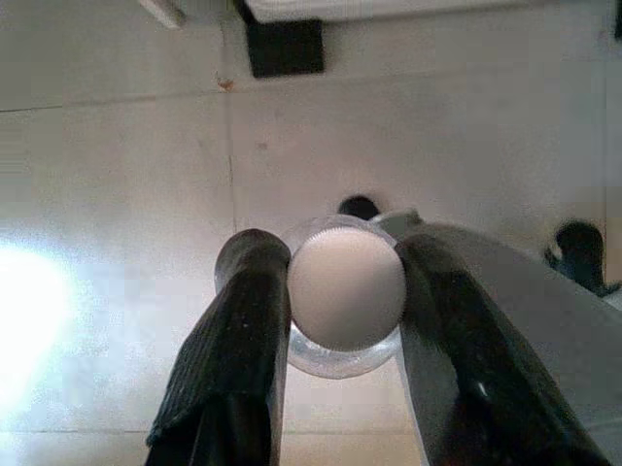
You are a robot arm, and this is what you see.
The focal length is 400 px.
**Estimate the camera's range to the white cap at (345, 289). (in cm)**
approximately 8.8 cm

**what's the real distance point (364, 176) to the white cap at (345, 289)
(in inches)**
approximately 21.8 in

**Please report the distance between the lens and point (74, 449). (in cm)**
approximately 73.3 cm

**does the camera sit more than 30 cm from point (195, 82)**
yep

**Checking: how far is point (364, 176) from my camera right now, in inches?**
approximately 24.7 in

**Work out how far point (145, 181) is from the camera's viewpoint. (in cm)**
approximately 65.8 cm

